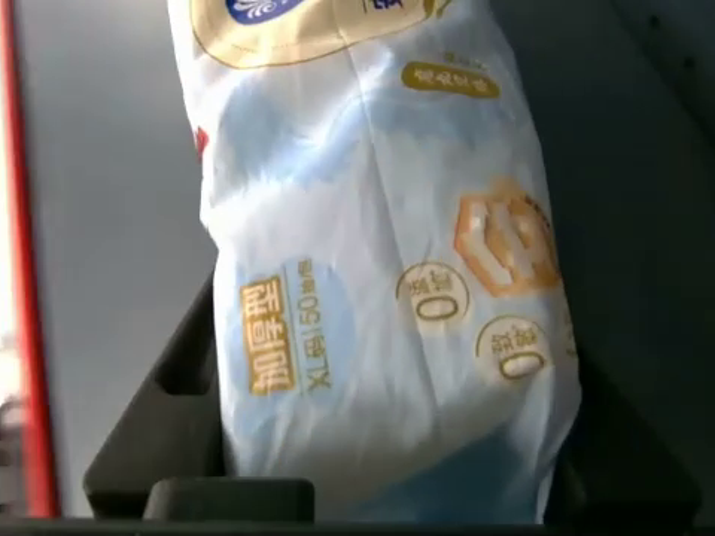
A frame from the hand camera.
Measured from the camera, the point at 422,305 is 7.5 cm away.
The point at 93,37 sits 25.3 cm from the camera.
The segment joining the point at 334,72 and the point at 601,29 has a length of 21.0 cm.
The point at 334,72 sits 8.8 cm from the camera.
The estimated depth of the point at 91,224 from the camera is 21.5 cm.
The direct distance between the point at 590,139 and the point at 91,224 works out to 22.6 cm.
